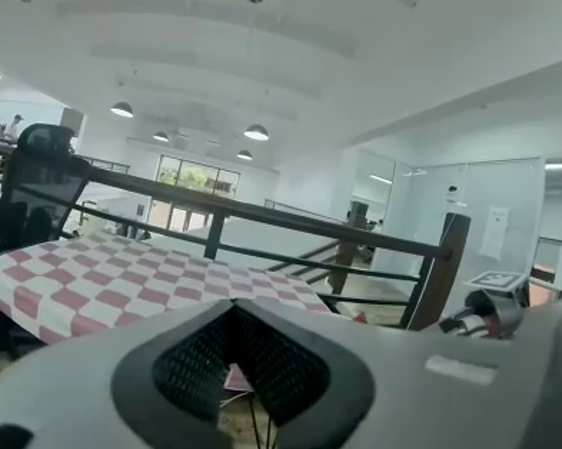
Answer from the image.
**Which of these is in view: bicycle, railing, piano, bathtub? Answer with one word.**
Railing

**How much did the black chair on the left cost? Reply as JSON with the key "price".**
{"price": "can't tell from the photo"}

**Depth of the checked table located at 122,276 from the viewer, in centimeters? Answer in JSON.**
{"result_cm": 56}

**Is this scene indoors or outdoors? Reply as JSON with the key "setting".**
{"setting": "indoors"}

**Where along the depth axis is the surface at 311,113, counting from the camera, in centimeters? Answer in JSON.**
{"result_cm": 479}

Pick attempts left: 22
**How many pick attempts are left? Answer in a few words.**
22 pick attempts

